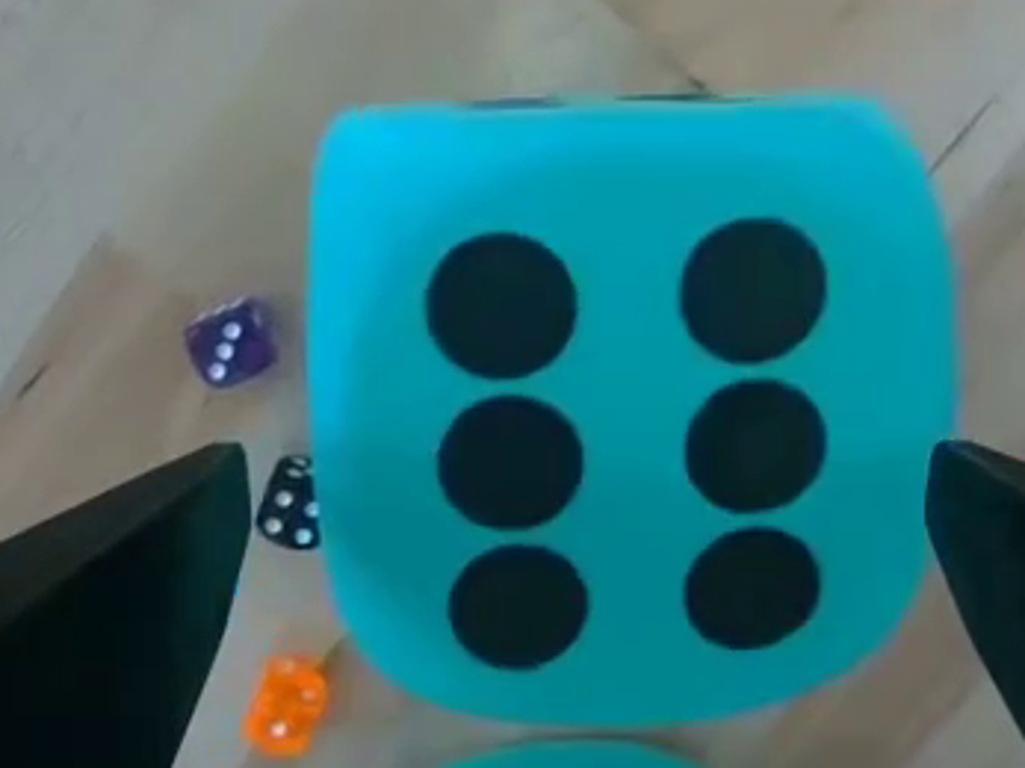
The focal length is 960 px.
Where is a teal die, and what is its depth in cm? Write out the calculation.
Pixel: (633, 282)
Edge pixels: (312, 419), (953, 407)
Size in pixels = √((953 − 312)² + (419 − 407)²) = 641 px
Physical size ≈ 7.6 cm
Depth = focal length × physical size ÷ size in pixels = 960 × 7.6 ÷ 641 = 11.4 cm
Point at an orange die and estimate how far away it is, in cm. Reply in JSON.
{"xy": [293, 689], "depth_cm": 19.9}
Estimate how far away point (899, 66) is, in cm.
18.4
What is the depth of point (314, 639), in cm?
20.5
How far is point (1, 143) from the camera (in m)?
0.179
